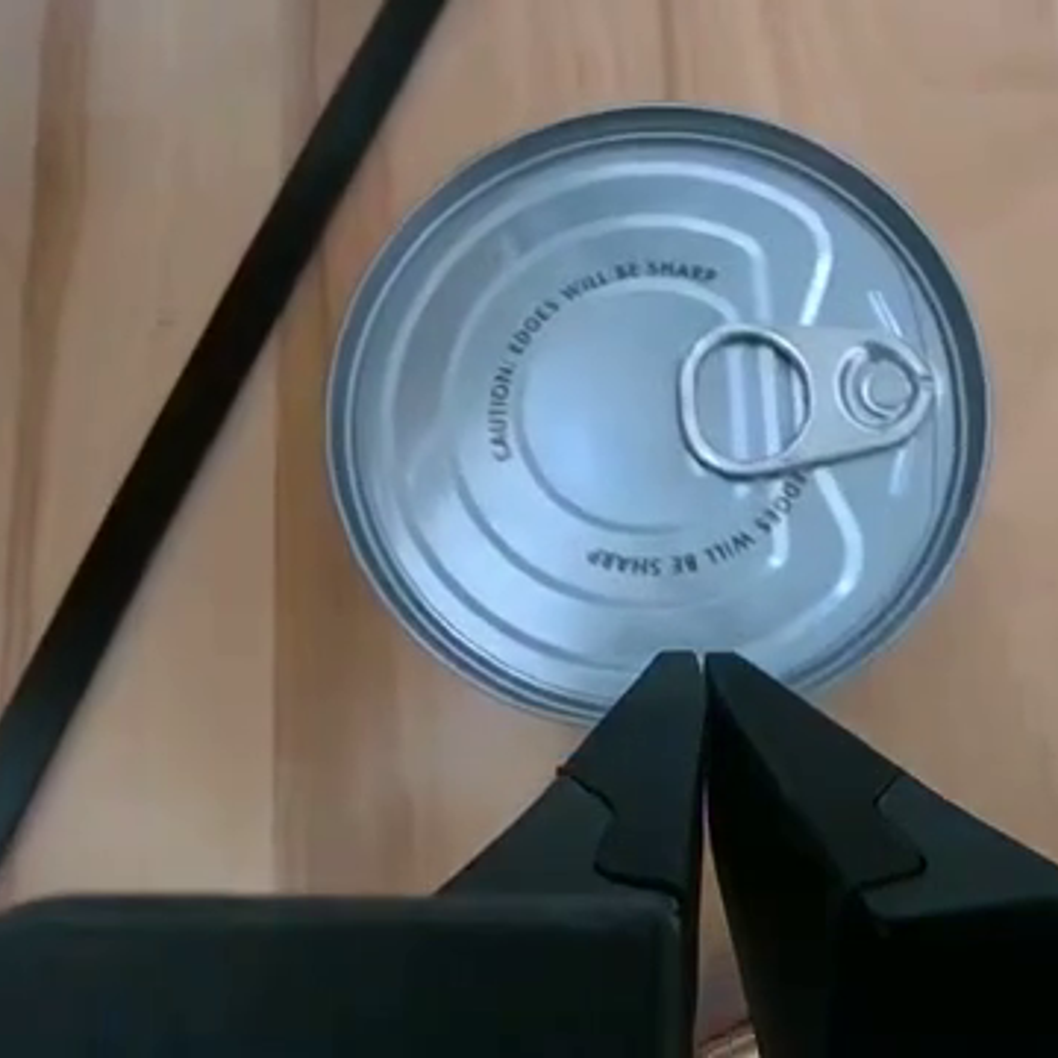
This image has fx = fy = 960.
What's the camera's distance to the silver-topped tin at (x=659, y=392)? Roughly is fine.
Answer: 5 in
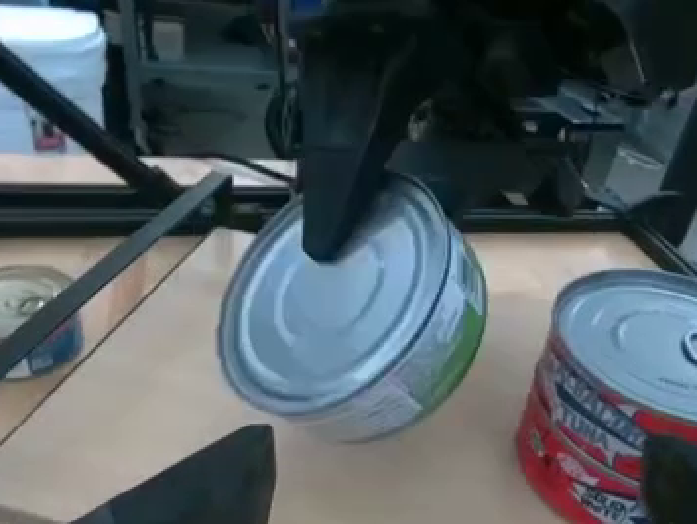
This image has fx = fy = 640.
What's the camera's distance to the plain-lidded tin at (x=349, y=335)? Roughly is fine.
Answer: 7 in
